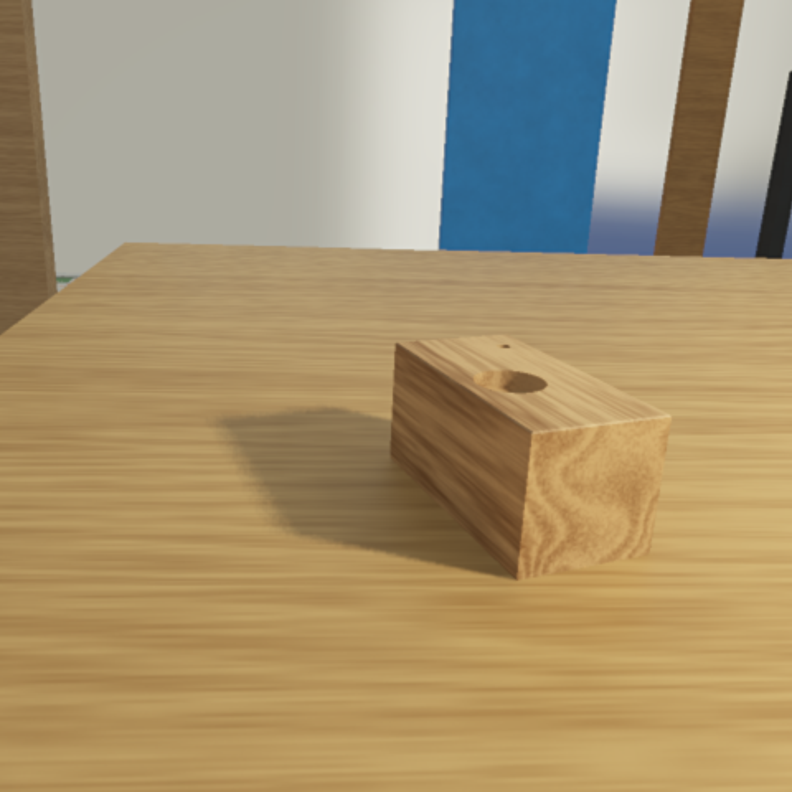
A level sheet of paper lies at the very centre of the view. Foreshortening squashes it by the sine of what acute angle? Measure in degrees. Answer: 19°
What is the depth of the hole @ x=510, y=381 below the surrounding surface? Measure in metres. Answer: 0.006 m
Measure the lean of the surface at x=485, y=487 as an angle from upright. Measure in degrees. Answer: 0°
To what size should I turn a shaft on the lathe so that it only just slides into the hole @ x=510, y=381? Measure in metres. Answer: 0.023 m
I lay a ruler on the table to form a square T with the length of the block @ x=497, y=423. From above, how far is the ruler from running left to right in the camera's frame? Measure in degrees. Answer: 24°
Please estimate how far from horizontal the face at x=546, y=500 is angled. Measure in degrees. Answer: 90°
